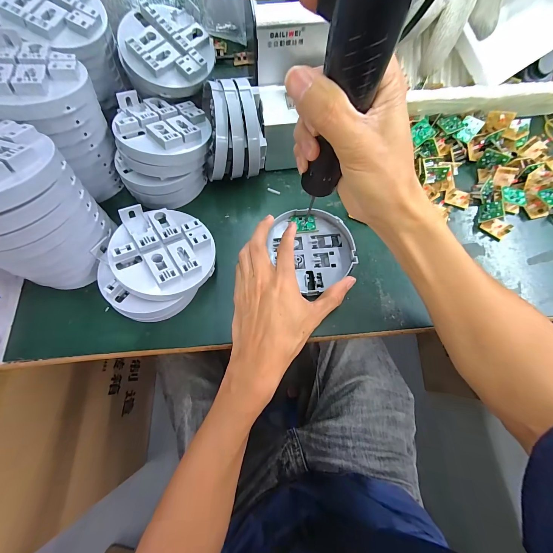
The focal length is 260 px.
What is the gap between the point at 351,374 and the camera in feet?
1.554

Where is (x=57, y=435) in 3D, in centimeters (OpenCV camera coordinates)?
(-41.2, 29.8, 47.3)

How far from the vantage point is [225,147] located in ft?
0.892

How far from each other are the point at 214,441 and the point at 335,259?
0.720 ft

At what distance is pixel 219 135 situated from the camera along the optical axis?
26.3cm

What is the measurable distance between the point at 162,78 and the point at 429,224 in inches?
12.42

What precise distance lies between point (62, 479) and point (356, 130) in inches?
29.44

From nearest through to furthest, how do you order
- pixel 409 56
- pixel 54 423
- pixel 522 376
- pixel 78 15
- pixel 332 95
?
pixel 332 95, pixel 522 376, pixel 78 15, pixel 409 56, pixel 54 423

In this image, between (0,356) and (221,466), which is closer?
(221,466)

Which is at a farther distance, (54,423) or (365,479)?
(54,423)

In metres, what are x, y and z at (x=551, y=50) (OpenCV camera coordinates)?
(0.355, -0.295, 0.338)

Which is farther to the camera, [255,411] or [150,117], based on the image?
[150,117]

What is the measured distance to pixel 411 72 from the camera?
368mm

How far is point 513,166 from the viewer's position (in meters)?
0.346

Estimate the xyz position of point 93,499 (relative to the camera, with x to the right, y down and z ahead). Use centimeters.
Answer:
(-42.5, 51.5, 59.3)

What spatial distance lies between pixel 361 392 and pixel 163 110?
508 millimetres

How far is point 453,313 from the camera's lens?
22.3 centimetres

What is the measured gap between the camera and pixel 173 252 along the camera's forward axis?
0.257m

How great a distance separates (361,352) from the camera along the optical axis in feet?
1.602

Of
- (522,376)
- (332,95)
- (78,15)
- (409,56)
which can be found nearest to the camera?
(332,95)

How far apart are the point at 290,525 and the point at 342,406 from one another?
0.571 feet

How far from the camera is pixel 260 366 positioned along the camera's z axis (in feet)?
0.793

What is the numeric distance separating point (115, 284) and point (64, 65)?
20.4 centimetres
